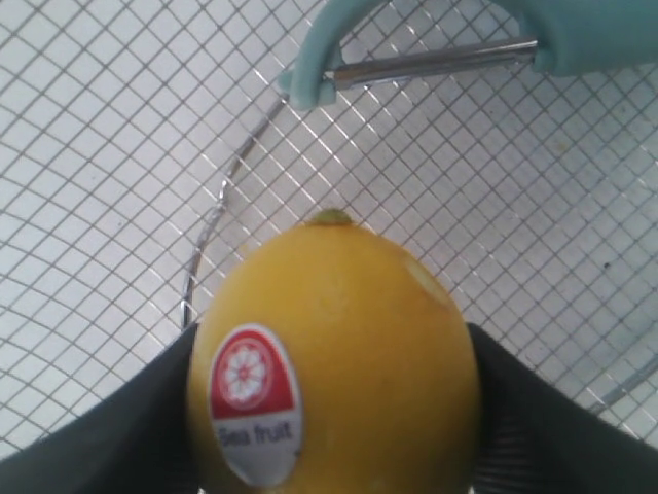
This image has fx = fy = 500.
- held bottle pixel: no held bottle in this image
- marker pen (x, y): not in view
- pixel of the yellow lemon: (x=339, y=351)
